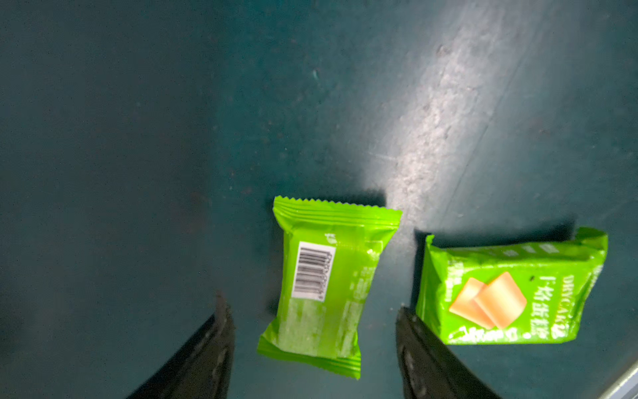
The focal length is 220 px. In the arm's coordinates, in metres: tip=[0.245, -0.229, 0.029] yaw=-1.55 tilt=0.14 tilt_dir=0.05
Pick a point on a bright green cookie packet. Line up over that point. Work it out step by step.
Bright green cookie packet: pixel (324, 282)
Going straight down, the gripper lands at: (315, 312)
Gap right in the picture ~ 0.004 m
Gap up in the picture ~ 0.015 m
Picture right, in the arm's axes = (cos(yaw), sin(yaw)) = (cos(-1.55), sin(-1.55)) = (0.021, -1.000)
Picture up, in the arm's axes = (-sin(yaw), cos(yaw)) = (1.000, 0.021)
Move = gap right * picture right + gap up * picture up = 0.004 * (0.021, -1.000) + 0.015 * (1.000, 0.021) = (0.015, -0.004) m
New position = tip + move = (0.245, -0.229) + (0.015, -0.004) = (0.260, -0.233) m
Length of the move = sqrt(0.015**2 + (-0.004)**2) = 0.016 m
Lined up to begin with (within 0.02 m)? 0.016 < 0.02, so yes
